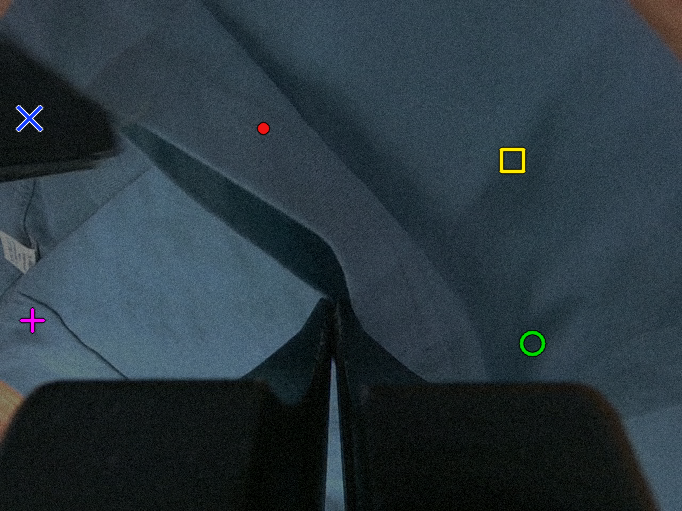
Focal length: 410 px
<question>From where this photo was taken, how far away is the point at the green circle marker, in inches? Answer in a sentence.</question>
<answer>It's roughly 5.8 in from the lens.</answer>
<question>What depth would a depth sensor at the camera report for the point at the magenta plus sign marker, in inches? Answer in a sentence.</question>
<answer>It's about 9.2 in away.</answer>
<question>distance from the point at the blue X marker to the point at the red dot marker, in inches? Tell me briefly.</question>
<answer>Just about 2.2 in.</answer>
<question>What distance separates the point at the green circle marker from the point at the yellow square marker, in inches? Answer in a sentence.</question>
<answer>I'd say 2.6 in.</answer>
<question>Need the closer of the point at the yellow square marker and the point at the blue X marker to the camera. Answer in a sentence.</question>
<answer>The point at the blue X marker is closest.</answer>
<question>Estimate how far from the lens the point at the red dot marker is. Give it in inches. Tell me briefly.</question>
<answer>Around 4.7 in.</answer>
